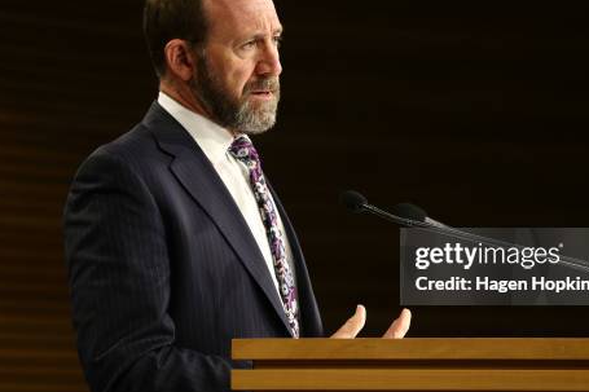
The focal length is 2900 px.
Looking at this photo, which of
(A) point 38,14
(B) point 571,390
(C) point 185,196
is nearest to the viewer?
(B) point 571,390

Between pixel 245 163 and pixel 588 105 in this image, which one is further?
pixel 588 105

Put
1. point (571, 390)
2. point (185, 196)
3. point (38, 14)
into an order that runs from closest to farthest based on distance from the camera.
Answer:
point (571, 390) < point (185, 196) < point (38, 14)

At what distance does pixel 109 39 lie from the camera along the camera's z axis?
1084cm

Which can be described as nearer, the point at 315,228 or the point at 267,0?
the point at 267,0

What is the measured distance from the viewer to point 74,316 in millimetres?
4834

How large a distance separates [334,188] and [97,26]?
109 centimetres

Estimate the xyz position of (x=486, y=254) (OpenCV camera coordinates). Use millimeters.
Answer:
(709, 216, 10713)

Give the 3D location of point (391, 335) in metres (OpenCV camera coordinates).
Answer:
(0.16, 0.24, 4.91)

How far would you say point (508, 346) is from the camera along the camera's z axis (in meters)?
3.87

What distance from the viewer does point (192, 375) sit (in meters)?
4.52

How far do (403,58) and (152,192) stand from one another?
6172mm

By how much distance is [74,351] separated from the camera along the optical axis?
10.7 metres

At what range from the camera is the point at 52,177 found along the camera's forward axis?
35.2 feet

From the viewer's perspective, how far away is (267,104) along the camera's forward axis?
18.1 ft

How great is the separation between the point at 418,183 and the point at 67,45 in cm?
142

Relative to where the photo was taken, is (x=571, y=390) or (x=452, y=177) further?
(x=452, y=177)

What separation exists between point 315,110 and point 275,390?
7.05 meters

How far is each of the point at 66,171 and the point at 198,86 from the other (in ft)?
17.2

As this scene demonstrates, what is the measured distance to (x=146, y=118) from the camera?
17.9 ft

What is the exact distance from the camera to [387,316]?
10.9 m

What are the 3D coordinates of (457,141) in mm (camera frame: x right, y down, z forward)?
(623, -208, 11063)

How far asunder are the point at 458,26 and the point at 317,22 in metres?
0.54
